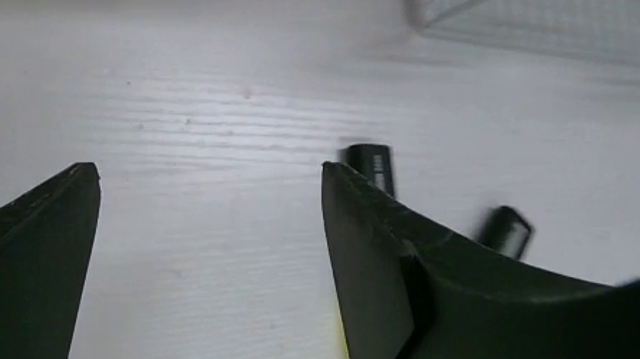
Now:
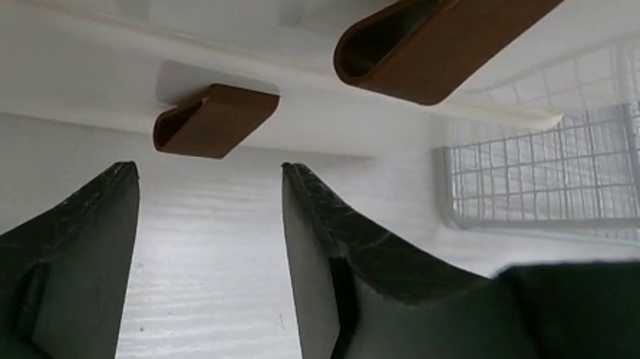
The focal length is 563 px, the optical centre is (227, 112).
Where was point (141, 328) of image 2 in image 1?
[127, 81]
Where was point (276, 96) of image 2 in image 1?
out of view
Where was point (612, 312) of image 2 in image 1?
on the gripper
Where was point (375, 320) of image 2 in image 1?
on the gripper
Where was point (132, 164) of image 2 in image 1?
on the gripper
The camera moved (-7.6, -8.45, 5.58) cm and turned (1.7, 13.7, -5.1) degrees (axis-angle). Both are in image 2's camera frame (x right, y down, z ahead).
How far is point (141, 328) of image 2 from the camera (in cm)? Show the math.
Match in image 1: (127, 81)
Lens distortion: small
Corrected for the turn = (127, 81) rotated by (-1.7, -13.7, 5.1) degrees = (-18, 80)
Shift in y = 80 - 328 = -248 px
Pixels from centre = 80 - 112 = -32 px
Depth = (focal length × move down - pixels from centre × move ahead) / shift = (563 × (-8.45) - (-32) × 5.58) / (-248) = (-4757.35 - (-178.56)) / (-248) = -4578.79 / (-248) = 18.5 cm
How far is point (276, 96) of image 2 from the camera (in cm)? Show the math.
Match in image 1: out of view, so can't triangulate
Depth by eye ≈ 14.7 cm
